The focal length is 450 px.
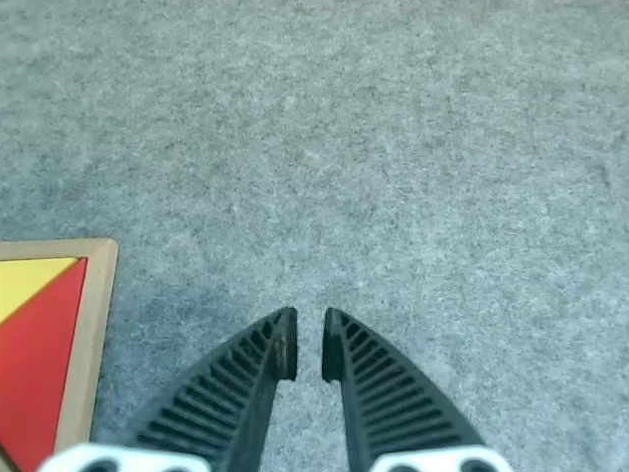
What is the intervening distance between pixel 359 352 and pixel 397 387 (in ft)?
0.047

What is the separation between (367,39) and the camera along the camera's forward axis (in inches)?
10.99

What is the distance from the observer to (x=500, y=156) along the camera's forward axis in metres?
0.240

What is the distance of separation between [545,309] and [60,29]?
0.321 m

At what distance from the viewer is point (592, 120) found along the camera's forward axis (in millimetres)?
249

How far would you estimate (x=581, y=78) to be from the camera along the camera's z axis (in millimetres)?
263

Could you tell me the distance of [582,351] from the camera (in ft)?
0.640

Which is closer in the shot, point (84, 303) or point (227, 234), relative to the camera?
point (84, 303)

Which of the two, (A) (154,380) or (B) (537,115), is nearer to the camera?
(A) (154,380)

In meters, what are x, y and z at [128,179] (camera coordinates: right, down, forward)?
(-0.096, -0.029, 0.236)

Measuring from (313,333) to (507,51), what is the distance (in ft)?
0.687

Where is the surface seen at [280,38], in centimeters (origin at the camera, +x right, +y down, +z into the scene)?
(-2.1, -12.3, 28.0)

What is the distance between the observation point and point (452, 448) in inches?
3.21

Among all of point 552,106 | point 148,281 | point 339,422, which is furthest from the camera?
point 552,106

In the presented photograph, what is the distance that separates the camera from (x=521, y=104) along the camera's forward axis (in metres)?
0.255

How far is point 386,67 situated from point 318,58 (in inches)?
1.62

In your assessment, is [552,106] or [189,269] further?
[552,106]

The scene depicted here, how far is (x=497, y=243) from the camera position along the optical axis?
0.716 ft

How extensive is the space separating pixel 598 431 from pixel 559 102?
17.5cm

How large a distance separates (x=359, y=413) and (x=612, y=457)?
151 mm

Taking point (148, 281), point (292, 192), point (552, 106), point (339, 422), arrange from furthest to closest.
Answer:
point (552, 106) > point (292, 192) > point (148, 281) > point (339, 422)

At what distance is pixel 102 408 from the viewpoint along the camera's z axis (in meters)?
0.188

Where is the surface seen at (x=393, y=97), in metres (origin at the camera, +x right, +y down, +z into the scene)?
(0.045, -0.080, 0.259)
